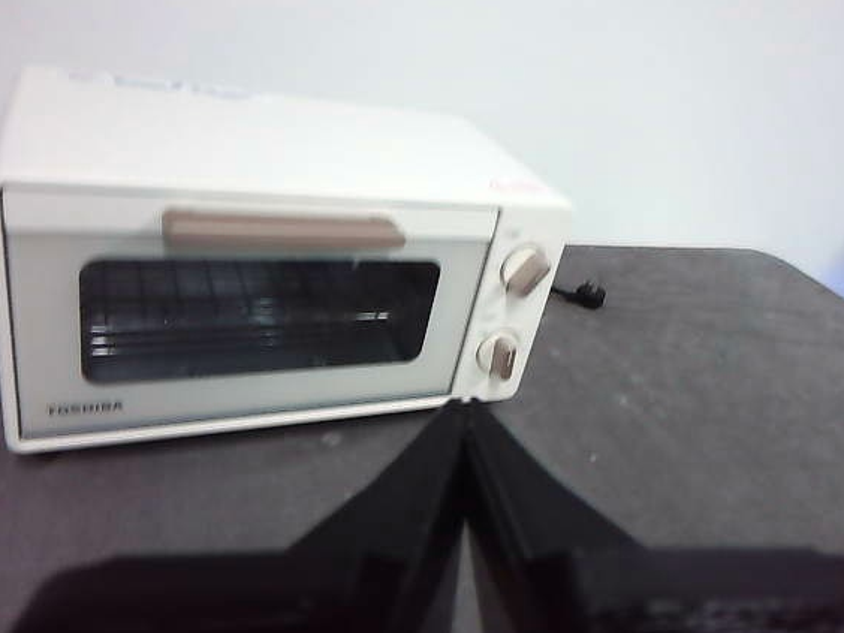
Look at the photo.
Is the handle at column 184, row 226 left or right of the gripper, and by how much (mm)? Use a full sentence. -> The off-center distance of the handle at column 184, row 226 from the gripper centerline is 147 mm to the left.
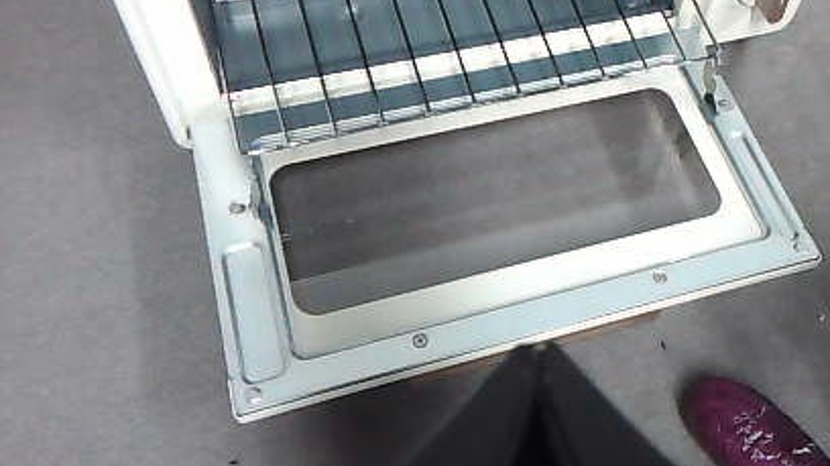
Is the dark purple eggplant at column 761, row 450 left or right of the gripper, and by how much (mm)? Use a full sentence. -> The off-center distance of the dark purple eggplant at column 761, row 450 from the gripper centerline is 106 mm to the right.
